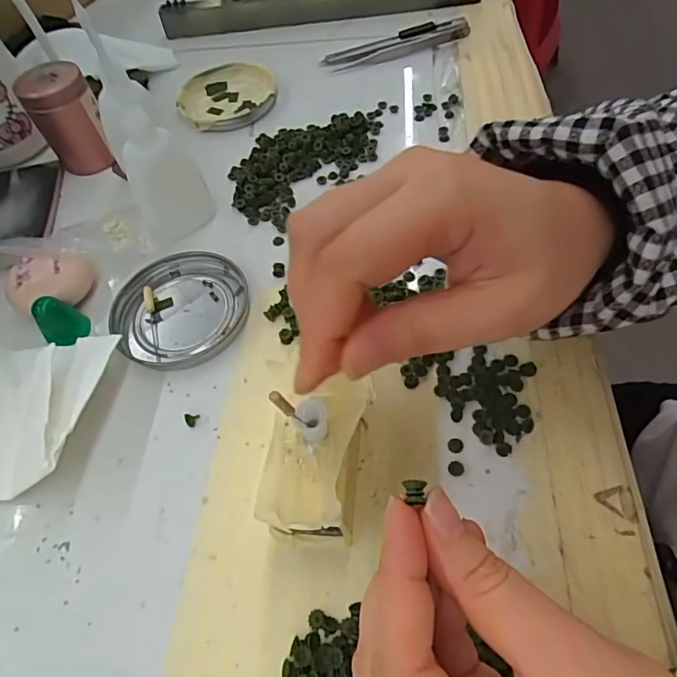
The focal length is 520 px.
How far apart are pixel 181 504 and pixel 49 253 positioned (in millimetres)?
159

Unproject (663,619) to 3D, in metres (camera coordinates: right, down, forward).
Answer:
(0.128, 0.110, 0.201)

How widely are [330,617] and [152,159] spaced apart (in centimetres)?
26.2

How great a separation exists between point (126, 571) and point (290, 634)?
8.1 centimetres

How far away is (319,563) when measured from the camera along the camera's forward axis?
0.747ft

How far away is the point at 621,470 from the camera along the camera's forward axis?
0.23 meters

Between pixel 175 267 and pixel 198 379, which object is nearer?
pixel 198 379

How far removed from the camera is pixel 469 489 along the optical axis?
238 millimetres

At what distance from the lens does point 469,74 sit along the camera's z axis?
0.40 metres

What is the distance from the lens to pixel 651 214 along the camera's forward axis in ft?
0.56

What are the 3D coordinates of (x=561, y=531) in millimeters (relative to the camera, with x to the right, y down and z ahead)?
(97, 83, 223)

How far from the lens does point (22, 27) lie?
1.245 ft

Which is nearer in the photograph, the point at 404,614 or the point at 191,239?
the point at 404,614

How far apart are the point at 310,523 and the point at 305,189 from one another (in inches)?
9.13

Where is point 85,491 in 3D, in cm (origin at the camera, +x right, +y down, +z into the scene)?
(-12.3, 7.5, 26.1)

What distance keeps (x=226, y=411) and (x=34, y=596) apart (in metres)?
0.11

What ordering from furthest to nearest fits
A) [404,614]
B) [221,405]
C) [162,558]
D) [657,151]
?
[221,405]
[162,558]
[657,151]
[404,614]

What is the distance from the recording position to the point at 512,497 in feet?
0.77

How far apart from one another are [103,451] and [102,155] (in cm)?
23.4

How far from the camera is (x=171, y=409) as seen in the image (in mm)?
279

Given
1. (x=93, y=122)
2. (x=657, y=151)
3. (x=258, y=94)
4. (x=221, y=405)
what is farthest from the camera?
(x=258, y=94)

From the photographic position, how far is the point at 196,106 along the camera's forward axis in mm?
430

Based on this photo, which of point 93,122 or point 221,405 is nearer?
point 221,405
